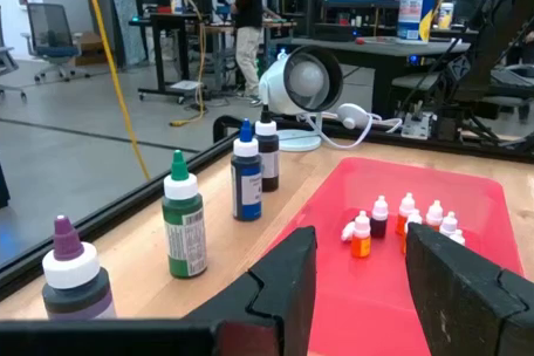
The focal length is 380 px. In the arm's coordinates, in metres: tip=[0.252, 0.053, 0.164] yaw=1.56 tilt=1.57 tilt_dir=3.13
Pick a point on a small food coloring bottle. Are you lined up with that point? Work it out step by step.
Small food coloring bottle: pixel (360, 241)
Going straight down, the gripper lands: below the picture
Error right in the picture: about 0.034 m
Error up in the picture: about 0.236 m
Picture right, in the arm's axes = (cos(yaw), sin(yaw)) = (cos(1.56), sin(1.56)) = (0.011, 1.000)
Picture up, in the arm's axes = (-sin(yaw), cos(yaw)) = (-1.000, 0.011)
Move = error right * picture right + error up * picture up = 0.034 * (0.011, 1.000) + 0.236 * (-1.000, 0.011) = (-0.236, 0.037) m
Goal = tip + move = (0.252, 0.053) + (-0.236, 0.037) = (0.016, 0.090) m
Distance to move = sqrt((-0.236)^2 + 0.037^2) = 0.239 m
Lined up (within 0.02 m)? 0.239 >= 0.02, so no
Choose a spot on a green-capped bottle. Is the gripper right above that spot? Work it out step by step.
Green-capped bottle: pixel (183, 199)
Going straight down, the gripper lands: below the picture
Error right in the picture: about -0.123 m
Error up in the picture: about 0.194 m
Picture right, in the arm's axes = (cos(yaw), sin(yaw)) = (cos(1.56), sin(1.56)) = (0.011, 1.000)
Picture up, in the arm's axes = (-sin(yaw), cos(yaw)) = (-1.000, 0.011)
Move = error right * picture right + error up * picture up = -0.123 * (0.011, 1.000) + 0.194 * (-1.000, 0.011) = (-0.195, -0.121) m
Goal = tip + move = (0.252, 0.053) + (-0.195, -0.121) = (0.057, -0.068) m
Distance to move = sqrt((-0.195)^2 + (-0.121)^2) = 0.229 m
Lined up (within 0.02 m)? 0.229 >= 0.02, so no
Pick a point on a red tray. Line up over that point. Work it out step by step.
Red tray: pixel (368, 333)
Going straight down, the gripper lands: below the picture
Error right in the picture: about 0.030 m
Error up in the picture: about 0.110 m
Picture right, in the arm's axes = (cos(yaw), sin(yaw)) = (cos(1.56), sin(1.56)) = (0.011, 1.000)
Picture up, in the arm's axes = (-sin(yaw), cos(yaw)) = (-1.000, 0.011)
Move = error right * picture right + error up * picture up = 0.030 * (0.011, 1.000) + 0.110 * (-1.000, 0.011) = (-0.110, 0.031) m
Goal = tip + move = (0.252, 0.053) + (-0.110, 0.031) = (0.142, 0.084) m
Distance to move = sqrt((-0.110)^2 + 0.031^2) = 0.114 m
Already lined up (within 0.02 m)? 0.114 >= 0.02, so no
